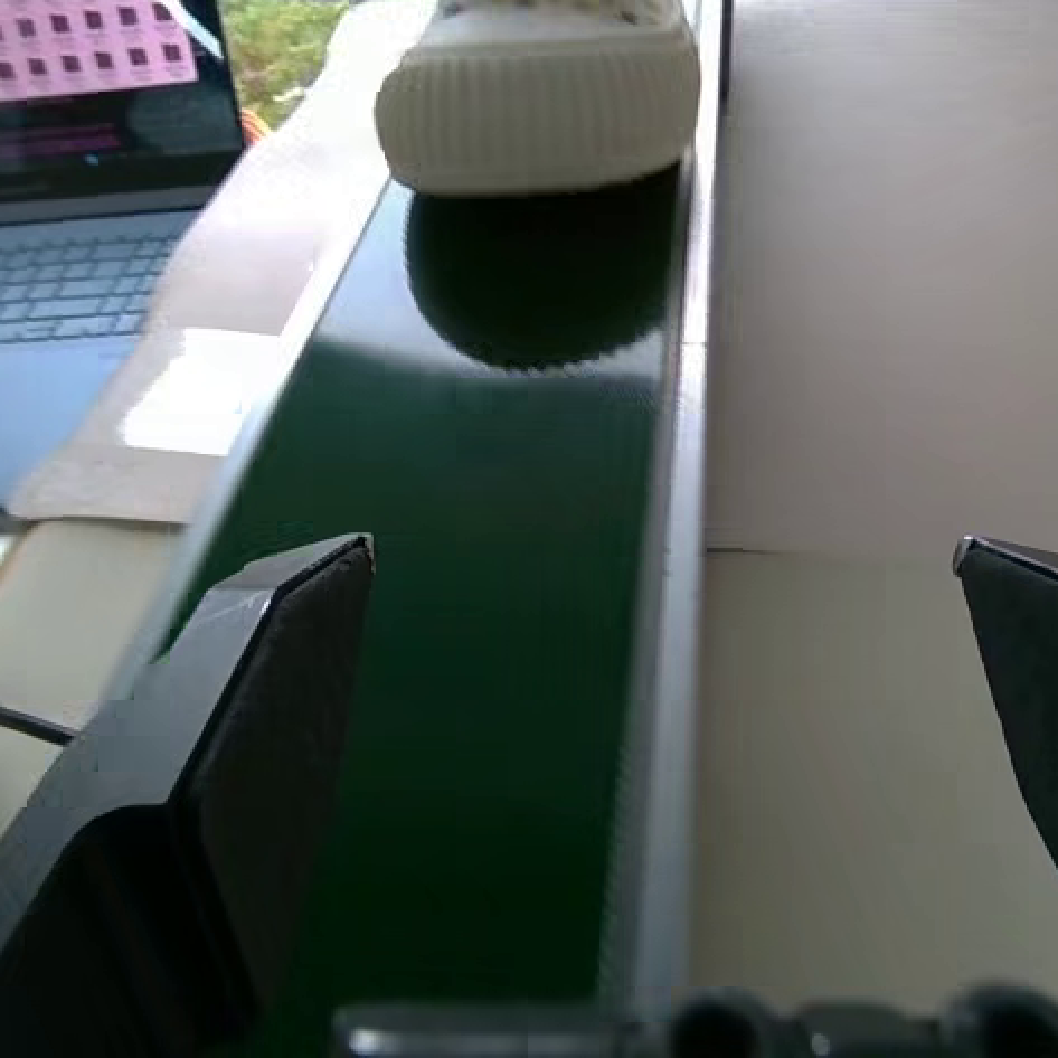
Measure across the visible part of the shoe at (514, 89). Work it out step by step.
Real size ≈ 9.2 cm
Endpoints: (381, 89), (698, 89)
Size in pixels = 698 − 381 = 317 px
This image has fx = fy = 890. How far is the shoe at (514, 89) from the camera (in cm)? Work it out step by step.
Depth = focal length × real size / size in pixels = 890 × 9.2 / 317 = 25.8 cm
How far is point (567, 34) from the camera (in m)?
0.241
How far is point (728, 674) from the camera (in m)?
0.181
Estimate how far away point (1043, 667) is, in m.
0.085
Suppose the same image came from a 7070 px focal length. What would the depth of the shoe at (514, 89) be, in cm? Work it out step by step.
Depth = focal length × real size / size in pixels = 7070 × 9.2 / 317 = 205.2 cm
